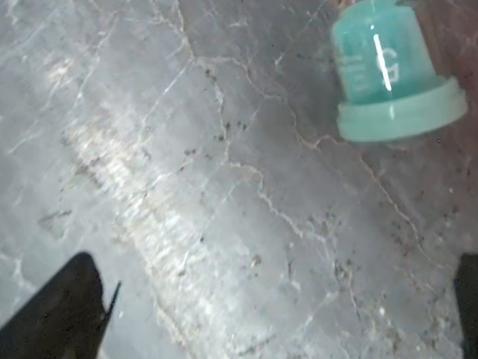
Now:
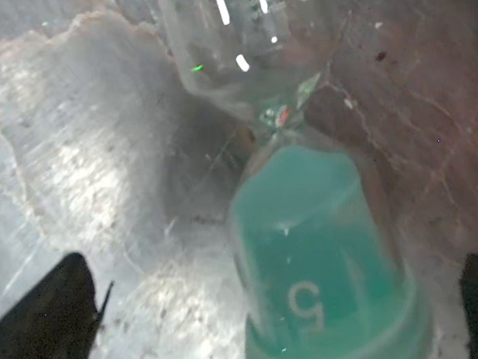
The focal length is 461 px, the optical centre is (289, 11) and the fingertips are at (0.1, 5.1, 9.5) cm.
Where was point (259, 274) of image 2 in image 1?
[353, 55]
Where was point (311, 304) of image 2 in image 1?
[391, 64]
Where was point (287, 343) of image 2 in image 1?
[371, 93]
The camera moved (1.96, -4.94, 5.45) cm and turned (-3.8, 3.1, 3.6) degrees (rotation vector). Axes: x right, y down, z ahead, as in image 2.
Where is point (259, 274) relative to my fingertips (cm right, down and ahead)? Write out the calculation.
Same point in image 1: (353, 55)
Lens distortion: small
Corrected for the turn = (353, 55) rotated by (3.8, -3.1, -3.6) degrees = (329, 21)
Shift in y = 21 - 274 = -253 px
Pixels from centre = 21 - 11 = 10 px
Depth = (focal length * move down - pixels from centre * move ahead) / shift = (461 * (-4.94) - 10 * 5.45) / (-253) = (-2277.34 - 54.5) / (-253) = -2331.84 / (-253) = 9.2 cm
Right of the camera ~ -0.6 cm
Down from the camera ~ 4.9 cm
Offset = (right, down, depth) - fingertips = (-0.6, 4.9, 9.2) - (0.1, 5.1, 9.5) = (-0.7, -0.2, -0.3) cm
Would the fingertips close on that exact spot? yes
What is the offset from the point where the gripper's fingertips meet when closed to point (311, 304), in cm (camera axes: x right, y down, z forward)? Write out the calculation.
Same point in image 1: (391, 64)
Lens distortion: small
Corrected for the turn = (391, 64) rotated by (3.8, -3.1, -3.6) degrees = (367, 27)
Shift in y = 27 - 304 = -277 px
Pixels from centre = 27 - 11 = 16 px
Depth = (focal length * move down - pixels from centre * move ahead) / shift = (461 * (-4.94) - 16 * 5.45) / (-277) = (-2277.34 - 87.2) / (-277) = -2364.54 / (-277) = 8.5 cm
Right of the camera ~ 0.4 cm
Down from the camera ~ 5.1 cm
Offset = (right, down, depth) - fingertips = (0.4, 5.1, 8.5) - (0.1, 5.1, 9.5) = (0.3, 0.0, -1.0) cm
Would the fingertips close on that exact spot? yes
